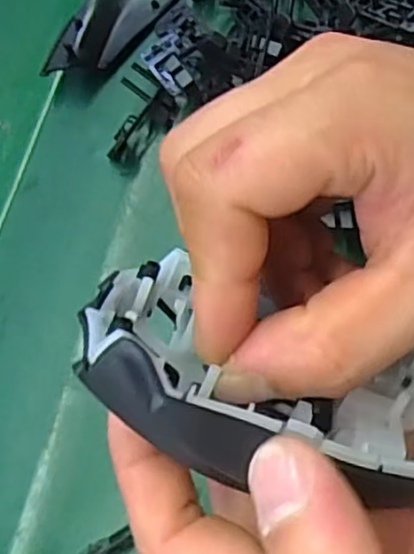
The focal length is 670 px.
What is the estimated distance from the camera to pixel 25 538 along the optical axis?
26.9 cm

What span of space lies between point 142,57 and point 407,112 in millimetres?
190

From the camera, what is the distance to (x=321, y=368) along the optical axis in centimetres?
17.1

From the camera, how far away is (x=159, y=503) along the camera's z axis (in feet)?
0.617

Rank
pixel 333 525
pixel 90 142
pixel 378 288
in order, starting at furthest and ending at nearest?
pixel 90 142 → pixel 378 288 → pixel 333 525

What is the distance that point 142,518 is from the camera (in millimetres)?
188

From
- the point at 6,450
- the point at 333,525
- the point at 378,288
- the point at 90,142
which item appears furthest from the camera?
the point at 90,142

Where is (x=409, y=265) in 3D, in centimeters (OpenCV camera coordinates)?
(5.1, -0.3, 16.8)

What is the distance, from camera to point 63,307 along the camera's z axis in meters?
0.293

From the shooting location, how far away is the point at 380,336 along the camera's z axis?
0.169 meters

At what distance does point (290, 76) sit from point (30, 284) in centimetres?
16.7

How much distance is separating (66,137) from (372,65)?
195 millimetres

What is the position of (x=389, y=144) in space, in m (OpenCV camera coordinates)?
(0.043, -0.031, 0.153)

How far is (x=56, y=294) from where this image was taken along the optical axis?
29.6 centimetres

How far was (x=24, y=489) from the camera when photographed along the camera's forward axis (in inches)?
10.82

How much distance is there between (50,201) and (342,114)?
18.6 centimetres

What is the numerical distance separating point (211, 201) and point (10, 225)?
0.578ft

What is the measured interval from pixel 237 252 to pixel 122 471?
0.238 ft

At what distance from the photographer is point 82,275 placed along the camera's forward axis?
0.969ft

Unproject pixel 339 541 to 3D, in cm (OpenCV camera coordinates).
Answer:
(2.6, 5.1, 13.8)

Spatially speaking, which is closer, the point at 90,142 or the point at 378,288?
the point at 378,288

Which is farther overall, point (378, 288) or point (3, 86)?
point (3, 86)

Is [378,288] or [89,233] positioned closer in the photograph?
[378,288]
